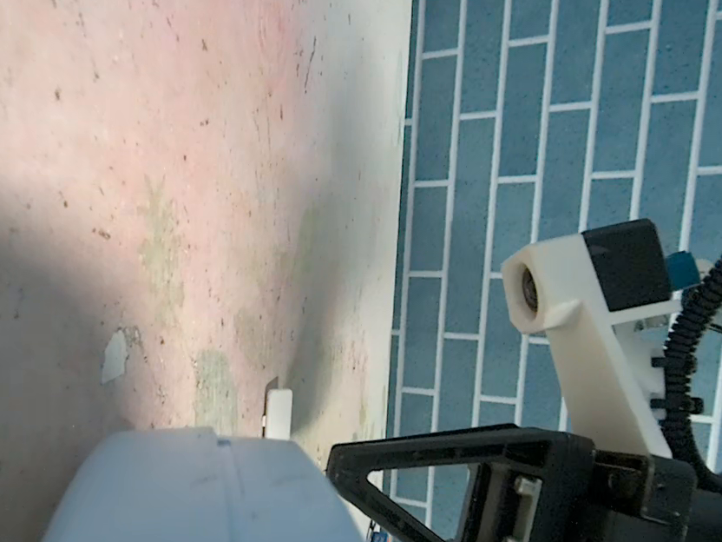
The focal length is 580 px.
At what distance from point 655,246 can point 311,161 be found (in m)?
0.14

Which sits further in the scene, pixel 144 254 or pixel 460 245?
pixel 460 245

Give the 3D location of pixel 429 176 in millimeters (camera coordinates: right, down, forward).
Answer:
(66, -93, 705)

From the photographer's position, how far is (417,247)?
0.71 m

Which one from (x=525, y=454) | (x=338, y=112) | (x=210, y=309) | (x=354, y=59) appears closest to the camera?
(x=210, y=309)

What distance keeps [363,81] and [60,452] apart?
1.132 ft

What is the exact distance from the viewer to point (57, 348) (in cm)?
10.0

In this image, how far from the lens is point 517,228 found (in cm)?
68.9

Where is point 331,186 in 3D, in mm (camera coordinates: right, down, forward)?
(-19, -41, 327)

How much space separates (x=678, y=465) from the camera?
0.21 metres

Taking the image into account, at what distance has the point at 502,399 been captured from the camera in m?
0.69

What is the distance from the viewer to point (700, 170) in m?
0.66

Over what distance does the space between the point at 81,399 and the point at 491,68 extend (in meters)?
0.65

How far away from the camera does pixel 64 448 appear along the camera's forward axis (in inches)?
4.02

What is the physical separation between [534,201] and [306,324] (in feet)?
1.48

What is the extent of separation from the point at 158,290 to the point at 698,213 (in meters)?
0.63

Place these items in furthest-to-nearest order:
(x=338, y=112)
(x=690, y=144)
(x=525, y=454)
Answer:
(x=690, y=144) → (x=338, y=112) → (x=525, y=454)

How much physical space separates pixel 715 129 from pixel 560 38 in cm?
15.8

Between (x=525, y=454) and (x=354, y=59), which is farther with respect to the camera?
(x=354, y=59)

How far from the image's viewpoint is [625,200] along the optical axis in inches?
26.41

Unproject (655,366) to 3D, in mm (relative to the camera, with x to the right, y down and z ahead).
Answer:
(99, 34, 239)

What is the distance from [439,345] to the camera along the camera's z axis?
0.70m

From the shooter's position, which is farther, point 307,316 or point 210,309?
point 307,316
